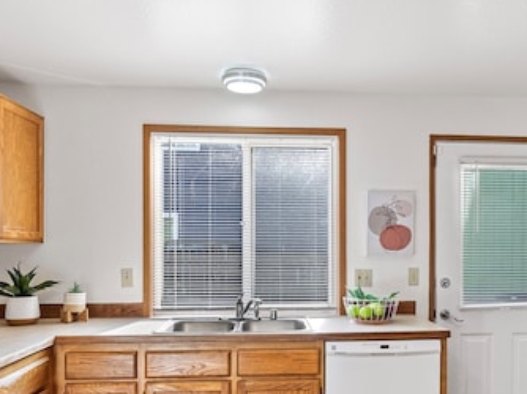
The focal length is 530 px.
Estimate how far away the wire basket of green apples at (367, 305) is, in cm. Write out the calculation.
Endpoints: (343, 303), (397, 310)
True span: about 30.4 cm
Span in the image = sqrt((397 - 343)^2 + (310 - 303)^2) = 54 px
Distance from the camera = focal length * true span / span in the image = 530 * 30.4 / 54 = 298.4 cm
